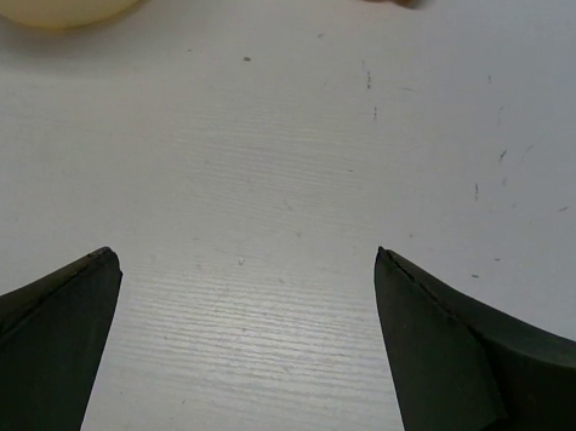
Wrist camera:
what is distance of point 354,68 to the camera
Roughly 0.427m.
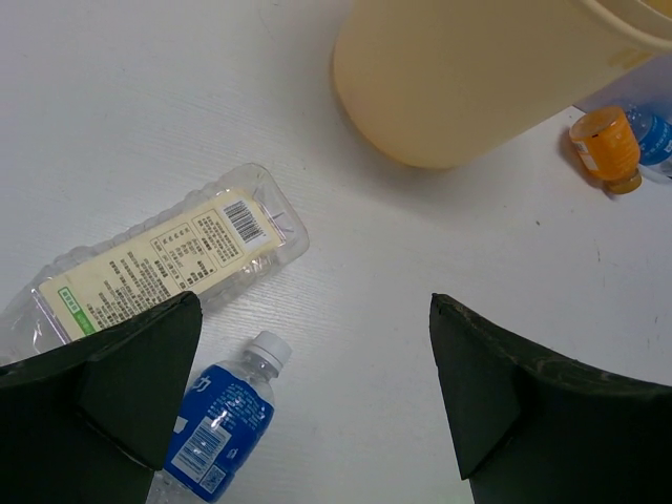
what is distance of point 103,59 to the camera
Roughly 0.351m.
